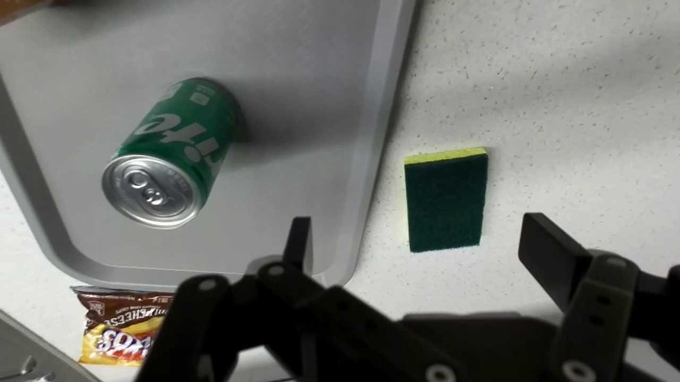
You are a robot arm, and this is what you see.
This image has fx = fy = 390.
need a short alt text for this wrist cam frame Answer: A robot gripper hovers over a speckled counter with a soda can on a gray tray, a sponge and a snack bag.
In the actual world, pixel (209, 284) is how far from the green Sprite can at (176, 146)? Answer: 13.4 centimeters
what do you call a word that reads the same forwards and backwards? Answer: A palindrome
Depth check: is pixel (502, 342) in front of pixel (350, 30) from the camera's point of view? (yes/no) Answer: Yes
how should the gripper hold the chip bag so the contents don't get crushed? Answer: Lightly, by an edge
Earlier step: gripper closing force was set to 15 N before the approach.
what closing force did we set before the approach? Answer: The gripper closing force was set to 15 N.
Please identify which of the green Sprite can at (176, 146) and pixel (374, 17) is nearest the camera. Answer: The green Sprite can at (176, 146)
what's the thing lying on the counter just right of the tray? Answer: A green and yellow sponge
